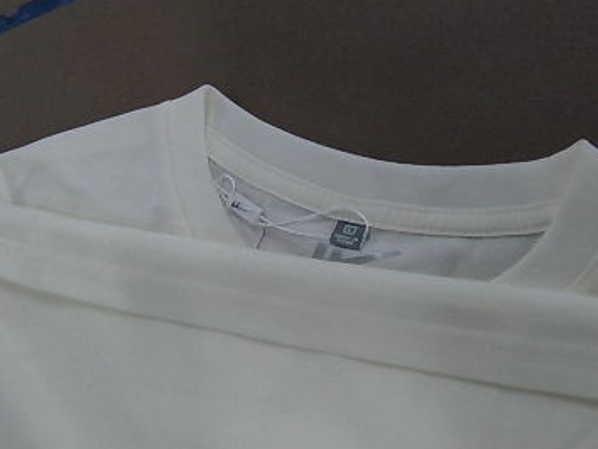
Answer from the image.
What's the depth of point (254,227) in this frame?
~34.2 cm

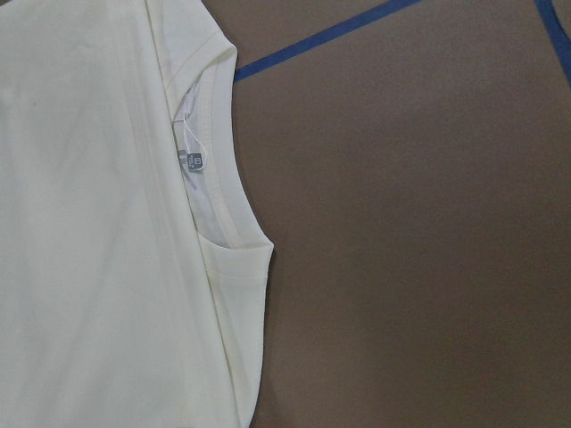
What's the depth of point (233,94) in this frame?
~32.8 cm

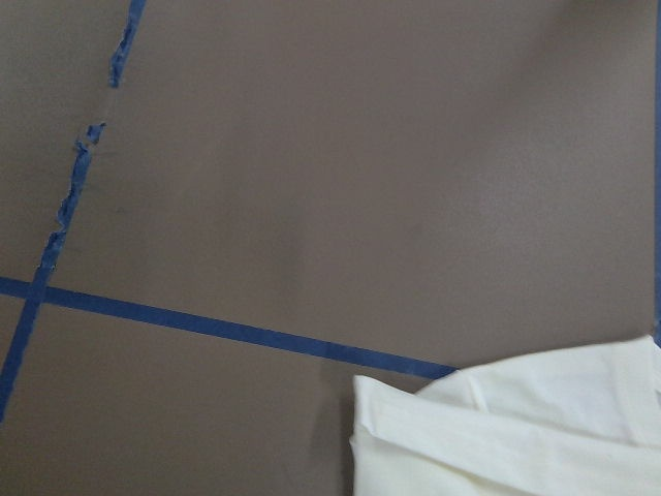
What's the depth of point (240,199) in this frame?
~31.6 cm

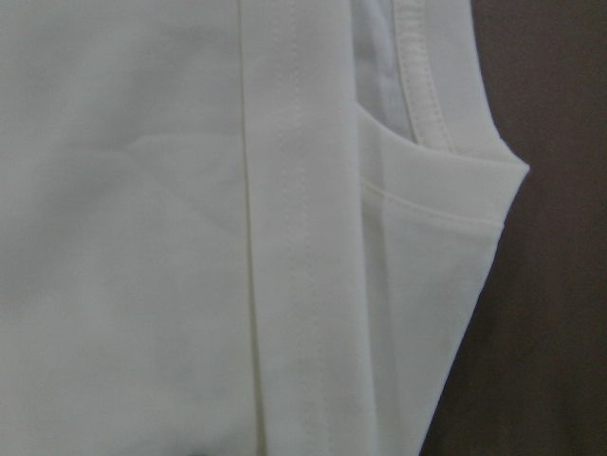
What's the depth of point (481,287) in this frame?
~14.7 cm

